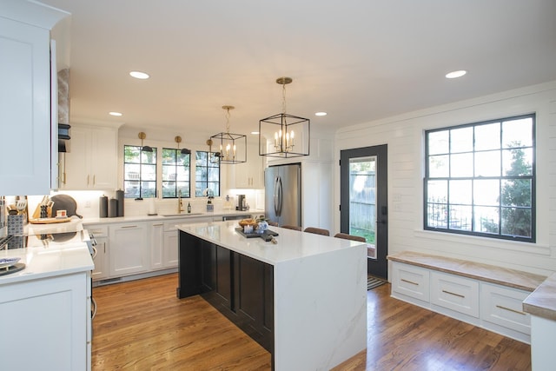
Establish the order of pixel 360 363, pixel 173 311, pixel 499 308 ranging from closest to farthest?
1. pixel 360 363
2. pixel 499 308
3. pixel 173 311

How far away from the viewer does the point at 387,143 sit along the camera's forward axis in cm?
433

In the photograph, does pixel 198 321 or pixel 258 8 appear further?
pixel 198 321

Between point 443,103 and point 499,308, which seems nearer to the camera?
point 499,308

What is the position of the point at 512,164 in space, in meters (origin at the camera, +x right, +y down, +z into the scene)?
(2.57, -0.23, 3.20)

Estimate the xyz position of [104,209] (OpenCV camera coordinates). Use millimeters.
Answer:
(-2677, 376, 4508)

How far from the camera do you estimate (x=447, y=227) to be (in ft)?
12.3

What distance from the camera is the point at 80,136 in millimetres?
4242

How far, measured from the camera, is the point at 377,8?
1.67 meters

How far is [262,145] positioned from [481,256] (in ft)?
14.0

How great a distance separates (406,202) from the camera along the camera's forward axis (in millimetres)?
4109

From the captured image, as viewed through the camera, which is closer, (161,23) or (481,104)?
(161,23)

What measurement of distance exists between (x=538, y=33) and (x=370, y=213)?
302 cm

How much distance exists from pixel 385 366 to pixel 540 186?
2.40 metres

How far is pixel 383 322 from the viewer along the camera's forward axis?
3.00m

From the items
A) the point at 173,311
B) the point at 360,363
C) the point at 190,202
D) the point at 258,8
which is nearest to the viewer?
the point at 258,8

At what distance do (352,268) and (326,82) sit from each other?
1.75 metres

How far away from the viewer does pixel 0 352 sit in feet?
5.01

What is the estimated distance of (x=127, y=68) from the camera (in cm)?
247

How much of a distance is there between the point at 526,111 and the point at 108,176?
5.40 m

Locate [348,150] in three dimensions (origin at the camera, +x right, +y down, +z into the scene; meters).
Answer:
(1.19, -0.58, 4.91)

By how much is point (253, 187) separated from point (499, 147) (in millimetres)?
4064

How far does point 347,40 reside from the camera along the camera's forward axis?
2.04 m
